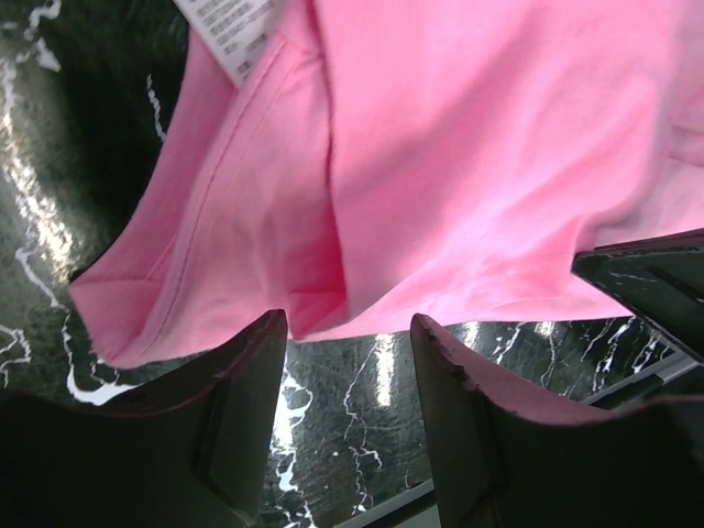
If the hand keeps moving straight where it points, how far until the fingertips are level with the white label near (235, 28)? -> 4.3cm.
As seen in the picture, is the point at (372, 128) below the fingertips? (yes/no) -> No.
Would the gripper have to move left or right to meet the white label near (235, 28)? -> Left.
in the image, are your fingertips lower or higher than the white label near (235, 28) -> Lower.
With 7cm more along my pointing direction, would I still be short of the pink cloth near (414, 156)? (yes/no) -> No.
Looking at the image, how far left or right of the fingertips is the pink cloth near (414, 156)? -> Right: 2.3cm.
